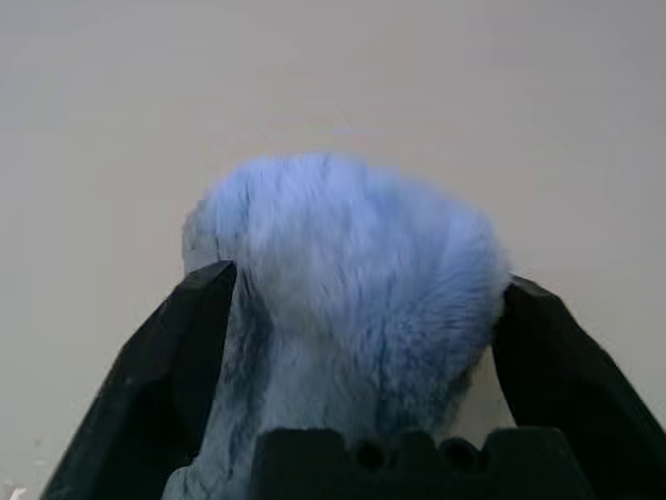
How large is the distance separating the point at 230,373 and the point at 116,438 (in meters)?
0.068

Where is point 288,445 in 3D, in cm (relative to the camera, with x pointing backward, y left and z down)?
(-6.1, 0.6, 2.9)

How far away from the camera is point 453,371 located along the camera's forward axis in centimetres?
11.2

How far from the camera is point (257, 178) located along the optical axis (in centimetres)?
13.4

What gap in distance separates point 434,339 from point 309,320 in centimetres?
3.5

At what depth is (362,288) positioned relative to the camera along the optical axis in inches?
4.52

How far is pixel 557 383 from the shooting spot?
0.084 meters

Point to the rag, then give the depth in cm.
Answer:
(343, 281), 11.6 cm

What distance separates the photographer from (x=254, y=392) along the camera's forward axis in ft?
0.414

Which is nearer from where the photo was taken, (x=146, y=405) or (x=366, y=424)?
(x=146, y=405)

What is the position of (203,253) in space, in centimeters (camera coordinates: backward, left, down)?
(-13.4, 4.1, 0.1)

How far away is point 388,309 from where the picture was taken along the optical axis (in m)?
0.114

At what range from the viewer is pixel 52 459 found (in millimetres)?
142

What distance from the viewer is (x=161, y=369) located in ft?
0.241

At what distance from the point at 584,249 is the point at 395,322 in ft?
0.411

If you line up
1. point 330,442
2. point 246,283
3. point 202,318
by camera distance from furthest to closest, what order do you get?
point 246,283
point 202,318
point 330,442

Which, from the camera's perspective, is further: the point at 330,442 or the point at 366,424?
the point at 366,424

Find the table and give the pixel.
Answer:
[333,73]

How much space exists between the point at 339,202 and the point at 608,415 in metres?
0.082
